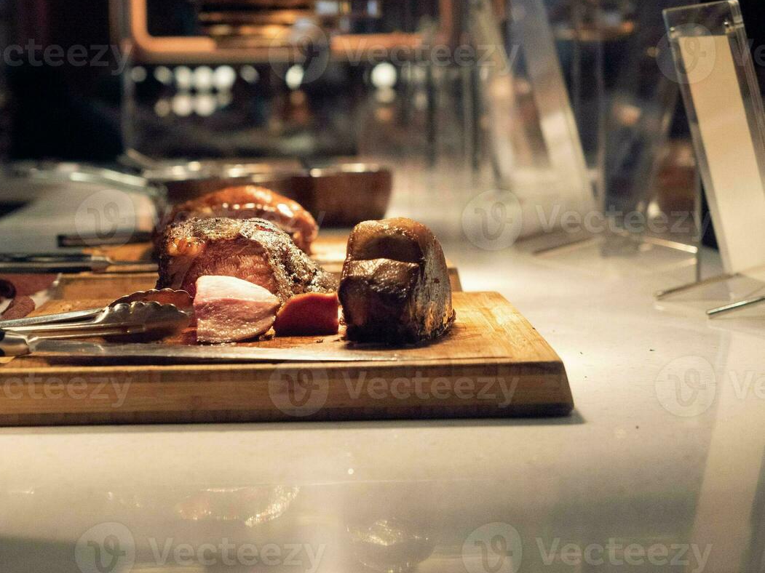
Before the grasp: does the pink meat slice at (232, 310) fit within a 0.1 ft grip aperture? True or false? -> False.
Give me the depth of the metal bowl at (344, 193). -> 7.0 ft.
